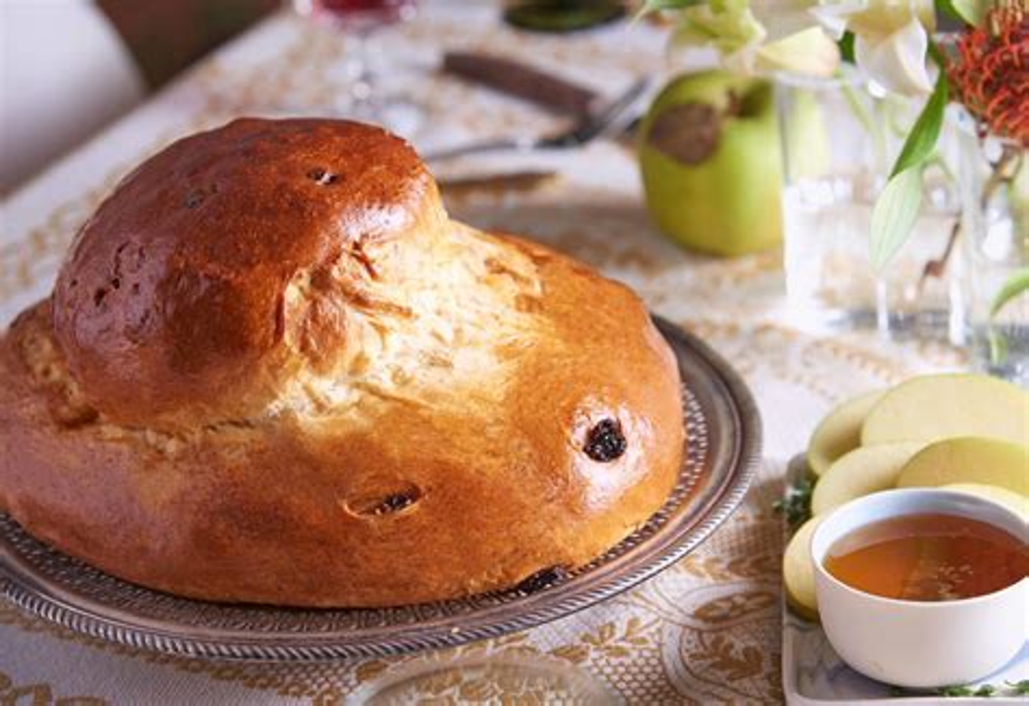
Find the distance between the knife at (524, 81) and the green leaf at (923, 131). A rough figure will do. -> ~18 inches
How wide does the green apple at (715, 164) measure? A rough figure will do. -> ~3 inches
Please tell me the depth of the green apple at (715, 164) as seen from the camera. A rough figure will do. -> ~39 inches
